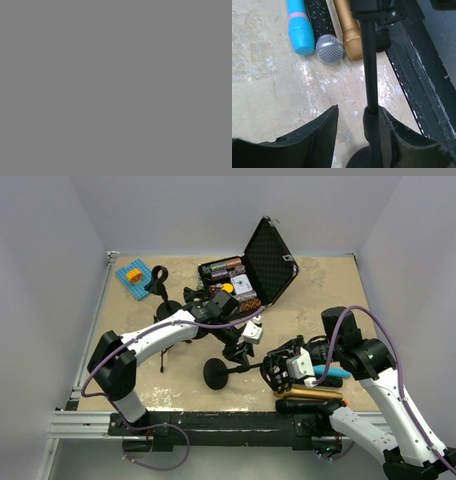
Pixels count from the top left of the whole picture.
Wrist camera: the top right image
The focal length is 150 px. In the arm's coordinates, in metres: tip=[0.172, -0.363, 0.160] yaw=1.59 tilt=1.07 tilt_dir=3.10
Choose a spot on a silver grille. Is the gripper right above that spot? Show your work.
Silver grille: pixel (324, 37)
Where the gripper would land: (352, 114)
Offset right in the image ≈ -0.055 m
Offset up in the image ≈ 0.135 m
Image right, in the arm's axes = (cos(yaw), sin(yaw)) = (cos(1.59), sin(1.59)) = (-0.019, 1.000)
Image up, in the arm's axes = (-sin(yaw), cos(yaw)) = (-1.000, -0.019)
Move = offset right * image right + offset up * image up = -0.055 * (-0.019, 1.000) + 0.135 * (-1.000, -0.019) = (-0.134, -0.058) m
Goal = tip + move = (0.172, -0.363) + (-0.134, -0.058) = (0.038, -0.421) m
Distance to move = sqrt((-0.134)^2 + (-0.058)^2) = 0.146 m
Lined up (within 0.02 m)? 0.146 >= 0.02, so no
